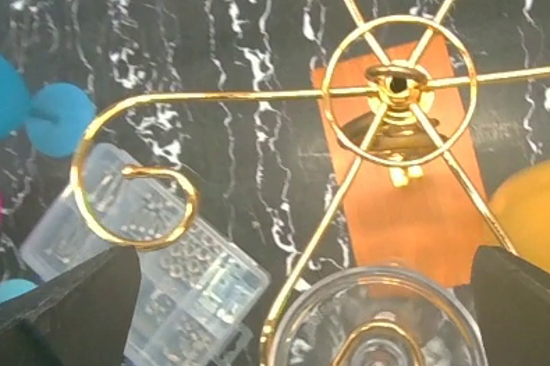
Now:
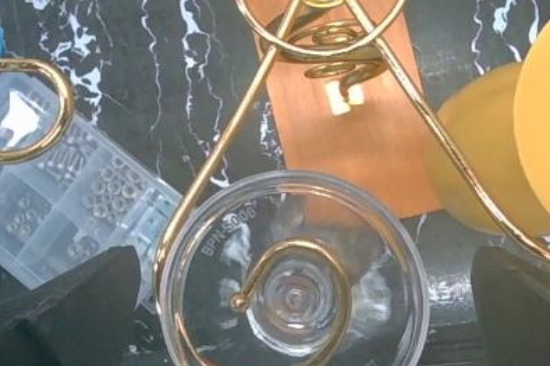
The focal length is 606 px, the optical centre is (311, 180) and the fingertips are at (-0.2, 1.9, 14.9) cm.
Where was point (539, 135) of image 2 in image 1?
out of view
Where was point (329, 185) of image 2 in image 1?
[404, 278]
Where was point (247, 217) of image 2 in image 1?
[337, 302]
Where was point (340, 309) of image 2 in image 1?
out of view
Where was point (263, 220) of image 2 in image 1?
[349, 304]
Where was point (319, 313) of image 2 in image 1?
out of view
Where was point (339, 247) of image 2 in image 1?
[411, 324]
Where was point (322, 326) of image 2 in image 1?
out of view
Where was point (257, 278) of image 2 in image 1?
[346, 352]
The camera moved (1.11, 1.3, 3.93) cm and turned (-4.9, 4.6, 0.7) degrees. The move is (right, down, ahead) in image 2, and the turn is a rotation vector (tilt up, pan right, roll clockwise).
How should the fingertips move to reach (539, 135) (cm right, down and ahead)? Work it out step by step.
In image 1: out of view, so can't triangulate
Depth ≈ 15.3 cm
Right of the camera = (x − centre x) × depth ÷ focal length = (539 − 311) × 15.3 ÷ 606 = 5.8 cm
Down from the camera = (y − centre y) × depth ÷ focal length = (135 − 180) × 15.3 ÷ 606 = -1.1 cm
From the fingertips = (right, down, depth) − fingertips = (5.8, -1.1, 15.3) − (-0.2, 1.9, 14.9) = (6.0, -3.0, 0.4) cm
Between the fingers? no
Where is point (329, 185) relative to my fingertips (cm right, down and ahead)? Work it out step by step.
In image 1: (404, 278)
Lens distortion: small
Corrected for the turn = (404, 278) rotated by (4.9, -4.6, -0.7) degrees = (355, 224)
Parallax in y = 224 − 185 = 39 px
Pixels from centre = 224 − 180 = 44 px
Depth = (focal length × move down − pixels from centre × move ahead) ÷ parallax = (606 × 1.3 − 44 × 3.93) ÷ 39 = (787.8 − 172.92) ÷ 39 = 614.88 ÷ 39 = 15.8 cm
Right of the camera = (x − centre x) × depth ÷ focal length = (329 − 311) × 15.8 ÷ 606 = 0.5 cm
Down from the camera = (y − centre y) × depth ÷ focal length = (185 − 180) × 15.8 ÷ 606 = 0.1 cm
From the fingertips = (right, down, depth) − fingertips = (0.5, 0.1, 15.8) − (-0.2, 1.9, 14.9) = (0.7, -1.8, 0.9) cm
Between the fingers? no
